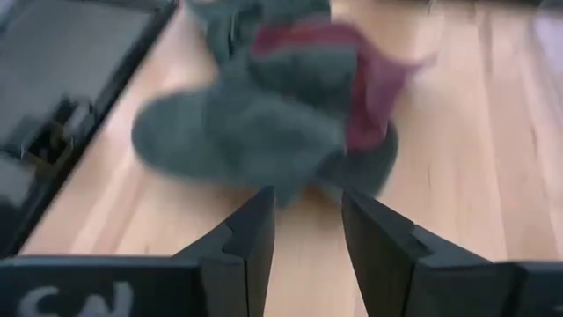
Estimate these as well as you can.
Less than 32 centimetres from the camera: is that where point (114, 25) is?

No.

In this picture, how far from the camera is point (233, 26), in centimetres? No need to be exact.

I'd say 41 centimetres.

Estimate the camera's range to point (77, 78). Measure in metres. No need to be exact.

Somewhere near 0.40 metres.

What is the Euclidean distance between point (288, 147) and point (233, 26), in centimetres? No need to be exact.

It's about 28 centimetres.

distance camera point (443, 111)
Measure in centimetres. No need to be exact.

Estimated at 37 centimetres.

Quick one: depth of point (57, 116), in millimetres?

Close to 330 millimetres.

